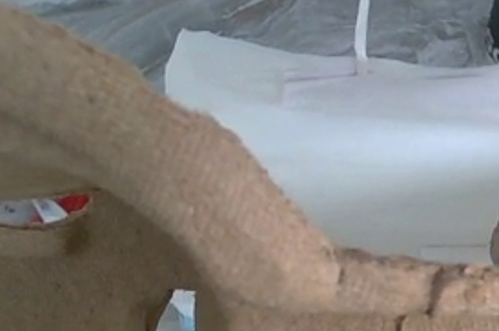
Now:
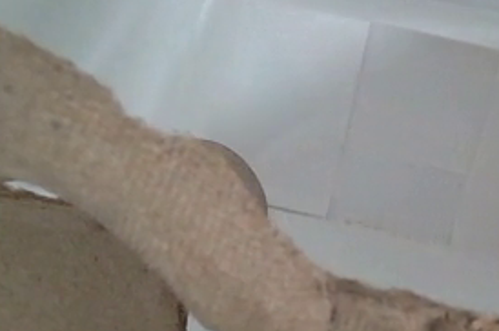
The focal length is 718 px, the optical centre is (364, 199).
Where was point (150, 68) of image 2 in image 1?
hidden
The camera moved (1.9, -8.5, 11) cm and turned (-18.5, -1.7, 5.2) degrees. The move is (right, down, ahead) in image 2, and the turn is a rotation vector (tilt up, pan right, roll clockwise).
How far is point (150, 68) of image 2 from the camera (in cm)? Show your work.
In image 1: hidden, so can't triangulate
Depth ≈ 39.5 cm
